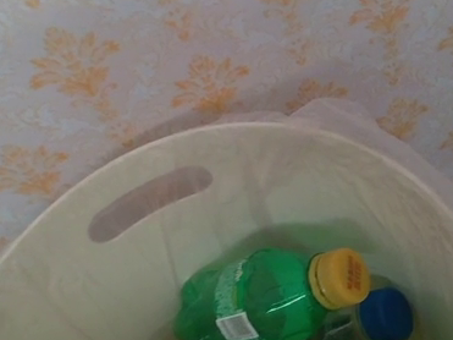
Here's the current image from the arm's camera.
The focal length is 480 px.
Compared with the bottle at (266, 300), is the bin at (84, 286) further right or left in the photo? left
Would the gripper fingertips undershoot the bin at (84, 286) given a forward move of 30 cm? Nope
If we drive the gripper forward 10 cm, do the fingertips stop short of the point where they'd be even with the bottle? Yep
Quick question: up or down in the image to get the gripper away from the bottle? up
